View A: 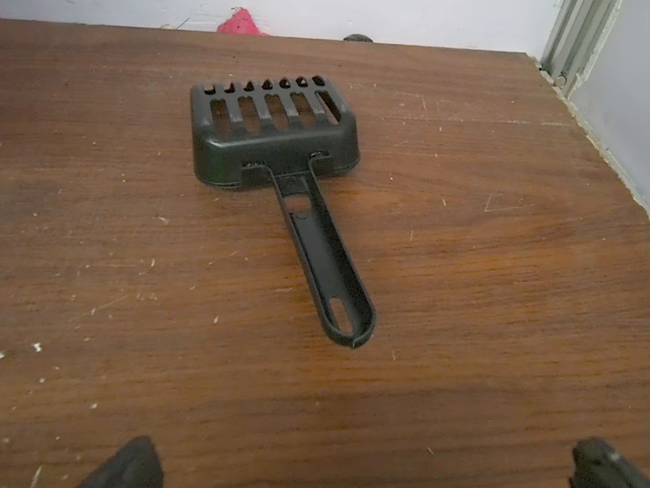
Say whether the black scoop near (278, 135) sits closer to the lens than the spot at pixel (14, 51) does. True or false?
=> True.
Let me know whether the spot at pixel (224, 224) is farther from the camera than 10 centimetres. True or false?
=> True.
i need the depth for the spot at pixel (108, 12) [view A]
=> About 40.9 centimetres.
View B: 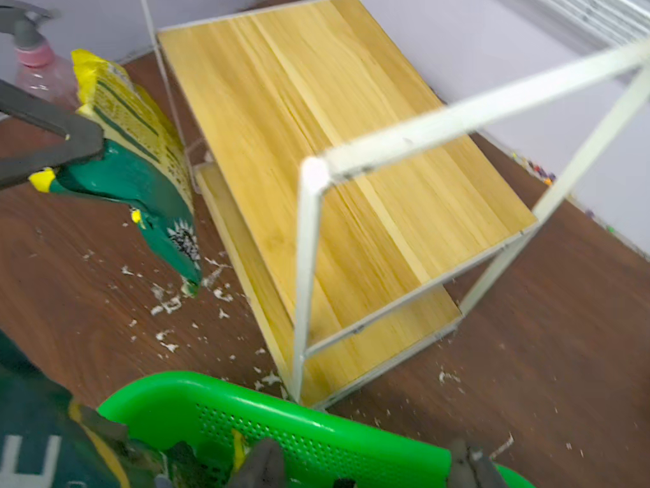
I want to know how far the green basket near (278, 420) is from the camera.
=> About 34.3 centimetres.
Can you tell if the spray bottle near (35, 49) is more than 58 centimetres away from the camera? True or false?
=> False.
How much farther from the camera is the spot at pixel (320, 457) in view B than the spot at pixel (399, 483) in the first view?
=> 19.7 centimetres.
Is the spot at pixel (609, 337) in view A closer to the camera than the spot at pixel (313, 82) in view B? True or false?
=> True.
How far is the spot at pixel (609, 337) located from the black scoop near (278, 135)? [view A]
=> About 20.6 centimetres.
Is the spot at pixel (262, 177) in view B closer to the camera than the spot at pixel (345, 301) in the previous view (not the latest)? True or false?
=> False.
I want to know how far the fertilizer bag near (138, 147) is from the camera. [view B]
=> About 26.8 centimetres.
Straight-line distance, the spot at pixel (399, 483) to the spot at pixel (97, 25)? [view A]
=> About 41.2 centimetres.
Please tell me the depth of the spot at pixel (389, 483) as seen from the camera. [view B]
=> About 36.5 centimetres.
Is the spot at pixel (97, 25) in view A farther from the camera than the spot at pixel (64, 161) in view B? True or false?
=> True.
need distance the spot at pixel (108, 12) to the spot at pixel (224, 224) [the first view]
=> About 28.9 centimetres.
